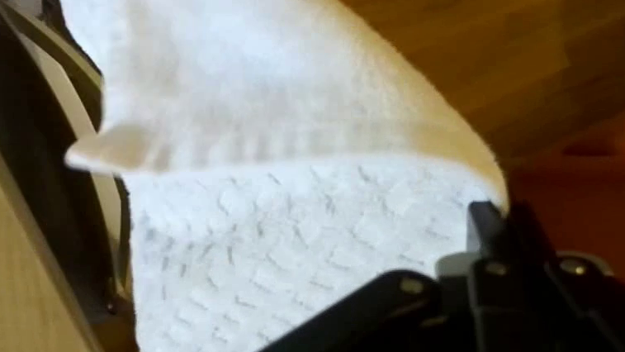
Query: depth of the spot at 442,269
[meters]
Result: Approximately 0.137 meters.
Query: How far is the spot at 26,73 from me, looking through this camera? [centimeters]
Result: The depth is 62.2 centimeters.
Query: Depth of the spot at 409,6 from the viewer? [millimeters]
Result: The depth is 1261 millimeters.
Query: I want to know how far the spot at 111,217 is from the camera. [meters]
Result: It's roughly 0.634 meters from the lens.
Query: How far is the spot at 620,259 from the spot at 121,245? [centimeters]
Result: About 65.3 centimeters.
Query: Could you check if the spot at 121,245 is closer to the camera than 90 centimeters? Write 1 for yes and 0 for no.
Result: 1
